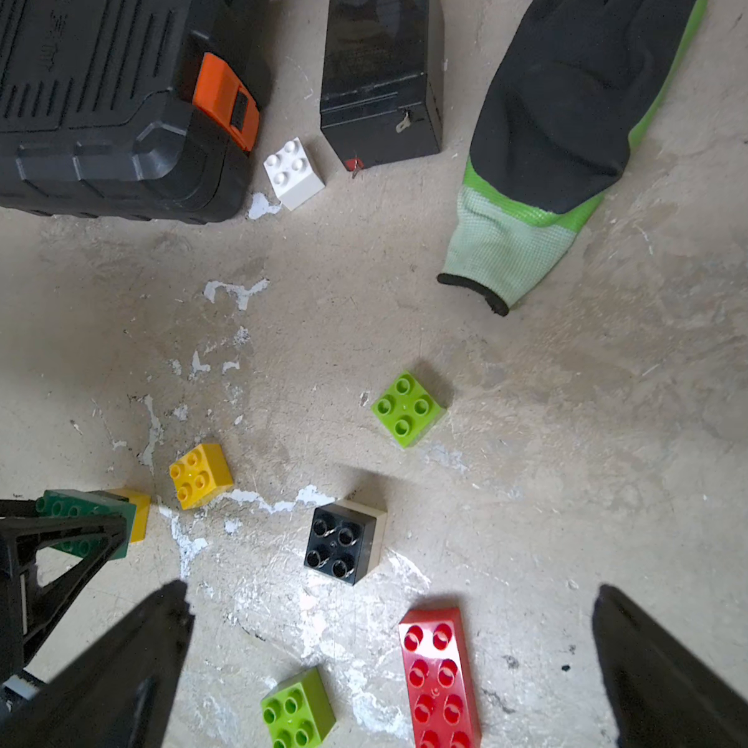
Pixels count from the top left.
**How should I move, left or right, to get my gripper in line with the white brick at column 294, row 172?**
Left

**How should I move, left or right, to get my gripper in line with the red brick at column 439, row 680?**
Right

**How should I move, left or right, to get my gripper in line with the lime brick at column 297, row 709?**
Left

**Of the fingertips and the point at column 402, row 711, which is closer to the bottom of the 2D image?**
The point at column 402, row 711

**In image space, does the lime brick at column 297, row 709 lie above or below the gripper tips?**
Below

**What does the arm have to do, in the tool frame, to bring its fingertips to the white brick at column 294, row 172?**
Left: 6 cm, up: 7 cm, forward: 27 cm

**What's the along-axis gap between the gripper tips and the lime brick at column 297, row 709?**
7 cm

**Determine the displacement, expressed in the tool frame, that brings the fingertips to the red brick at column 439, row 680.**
Right: 3 cm, down: 14 cm, forward: 7 cm

